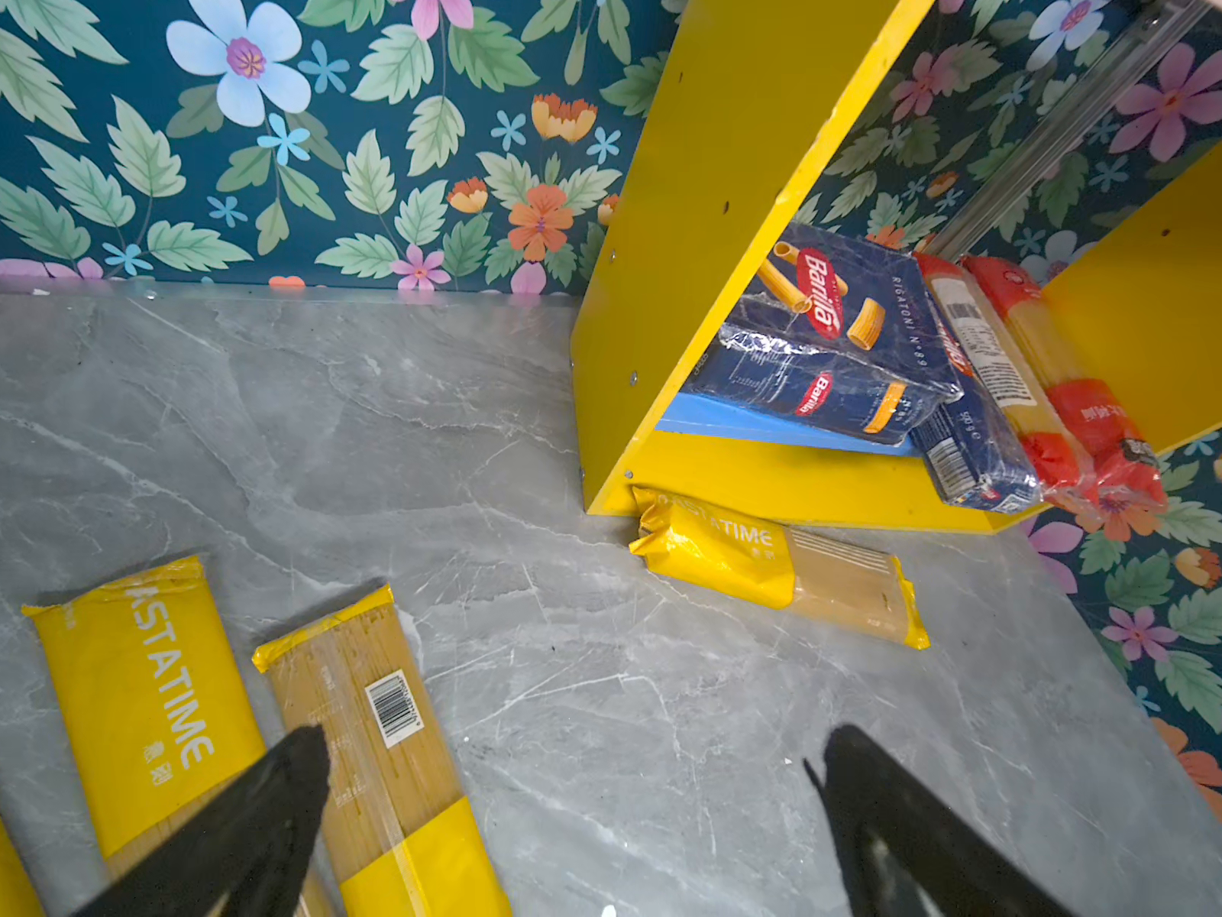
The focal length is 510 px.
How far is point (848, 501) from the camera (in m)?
0.560
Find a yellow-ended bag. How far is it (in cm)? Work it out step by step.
Location: (796, 571)
Endpoints: (769, 607), (792, 529)
Apparent span = √((792 − 769)² + (607 − 529)²) = 81 px
Physical span ≈ 7.6 cm
Depth = focal length × physical span ÷ apparent span = 510 × 7.6 ÷ 81 = 47.9 cm
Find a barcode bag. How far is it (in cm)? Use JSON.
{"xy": [404, 842], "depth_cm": 29.6}
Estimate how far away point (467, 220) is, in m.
0.525
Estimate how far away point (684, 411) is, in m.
0.369
